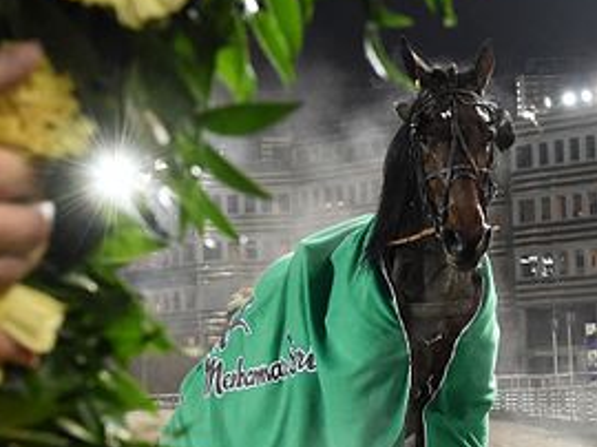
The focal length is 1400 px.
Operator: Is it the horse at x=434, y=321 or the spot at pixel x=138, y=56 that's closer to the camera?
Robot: the spot at pixel x=138, y=56
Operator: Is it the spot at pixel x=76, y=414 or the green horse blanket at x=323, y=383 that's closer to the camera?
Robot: the spot at pixel x=76, y=414
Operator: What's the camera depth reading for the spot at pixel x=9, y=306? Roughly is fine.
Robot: Its depth is about 6 ft.
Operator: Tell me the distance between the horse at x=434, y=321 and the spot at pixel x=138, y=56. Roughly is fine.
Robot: Approximately 9 ft.
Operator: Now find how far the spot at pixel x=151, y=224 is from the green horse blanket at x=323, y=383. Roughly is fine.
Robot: Estimated: 9 ft.
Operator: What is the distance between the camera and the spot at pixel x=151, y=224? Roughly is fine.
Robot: 6 ft, roughly.
